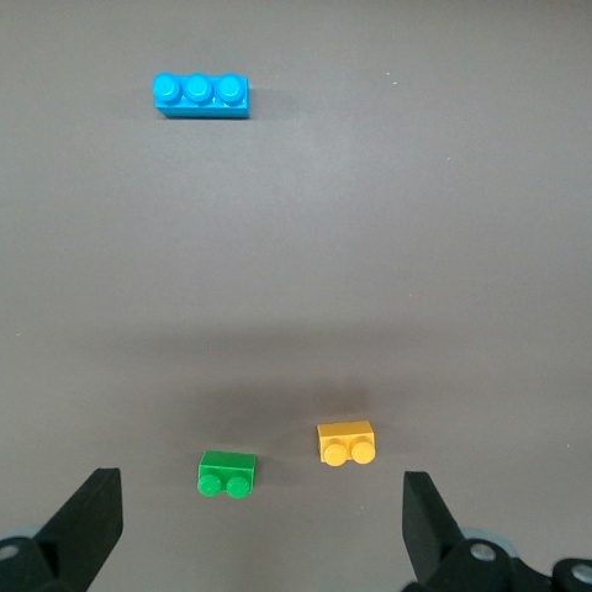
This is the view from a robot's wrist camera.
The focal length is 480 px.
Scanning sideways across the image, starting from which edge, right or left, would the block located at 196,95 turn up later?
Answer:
right
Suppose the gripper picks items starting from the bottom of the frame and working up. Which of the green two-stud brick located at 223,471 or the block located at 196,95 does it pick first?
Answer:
the green two-stud brick
